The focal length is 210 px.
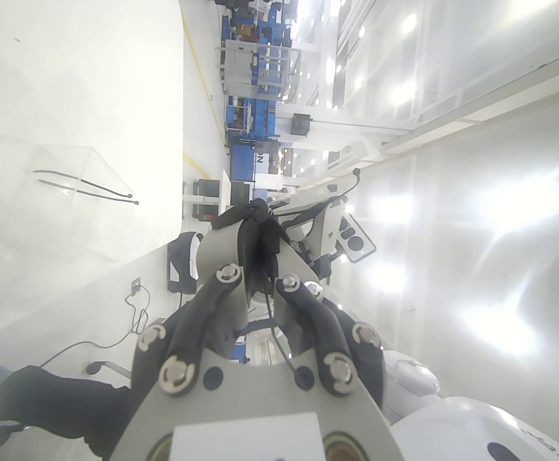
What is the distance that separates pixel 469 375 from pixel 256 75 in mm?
7058

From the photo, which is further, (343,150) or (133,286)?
(343,150)

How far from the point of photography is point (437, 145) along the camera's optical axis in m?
4.486

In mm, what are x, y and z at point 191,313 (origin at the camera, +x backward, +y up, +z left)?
(-77, -31, 33)

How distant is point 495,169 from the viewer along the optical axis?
151.04 inches

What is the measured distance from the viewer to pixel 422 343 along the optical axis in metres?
4.289

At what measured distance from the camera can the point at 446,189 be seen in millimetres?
4289

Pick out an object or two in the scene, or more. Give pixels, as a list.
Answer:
- clear tray (100,168)

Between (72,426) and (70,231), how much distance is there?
2.613ft

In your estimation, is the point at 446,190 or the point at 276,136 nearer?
the point at 446,190

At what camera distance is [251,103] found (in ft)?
17.592

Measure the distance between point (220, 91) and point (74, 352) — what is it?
5304mm

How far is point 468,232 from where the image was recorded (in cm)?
397.4

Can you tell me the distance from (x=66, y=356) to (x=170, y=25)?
56.46 inches

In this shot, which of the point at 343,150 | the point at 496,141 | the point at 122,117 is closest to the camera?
the point at 122,117

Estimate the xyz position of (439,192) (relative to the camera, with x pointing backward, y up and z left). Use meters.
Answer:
(-4.369, 0.751, -3.081)

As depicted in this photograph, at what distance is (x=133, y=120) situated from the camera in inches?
12.83

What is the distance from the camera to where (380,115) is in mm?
5258
